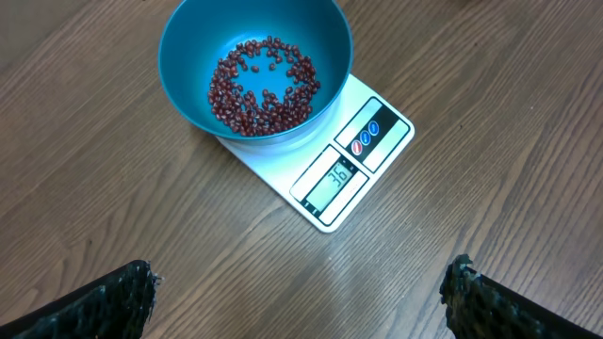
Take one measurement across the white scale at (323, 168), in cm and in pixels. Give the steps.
True size ≈ 15.0 cm
Edges: (273, 188), (364, 85)
Size in pixels = √((364 − 273)² + (188 − 85)²) = 137 px
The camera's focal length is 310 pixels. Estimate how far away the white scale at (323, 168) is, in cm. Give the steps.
Distance = focal length × true size ÷ size in pixels = 310 × 15.0 ÷ 137 = 33.9 cm
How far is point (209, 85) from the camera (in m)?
0.317
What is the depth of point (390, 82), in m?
0.360
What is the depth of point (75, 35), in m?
0.392
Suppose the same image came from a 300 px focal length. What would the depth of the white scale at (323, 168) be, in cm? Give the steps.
Distance = focal length × true size ÷ size in pixels = 300 × 15.0 ÷ 137 = 32.8 cm
